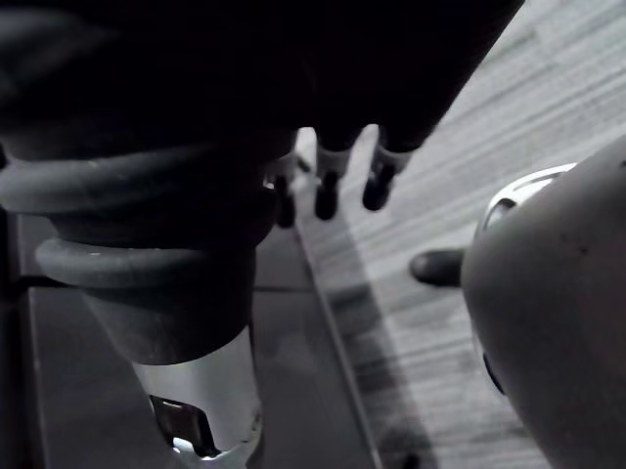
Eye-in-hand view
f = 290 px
Looking at this photo, what's the depth of the grey striped floor near x=547, y=98, in centimeters?
Answer:
47.5cm
Looking at this photo, what's the depth of the point at x=528, y=104, in centimeters?
Answer:
48.6cm
Looking at this photo, what's the depth of the point at x=126, y=195, in centimeters?
Answer:
4.7cm
Looking at this photo, what's the depth of the point at x=481, y=443, in centimeters?
Answer:
48.8cm
